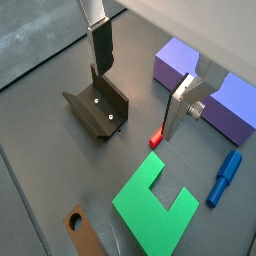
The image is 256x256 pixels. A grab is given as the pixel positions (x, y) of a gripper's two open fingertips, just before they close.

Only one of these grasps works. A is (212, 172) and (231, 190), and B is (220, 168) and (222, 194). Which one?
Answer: A

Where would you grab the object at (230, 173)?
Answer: [[211, 168], [234, 190]]

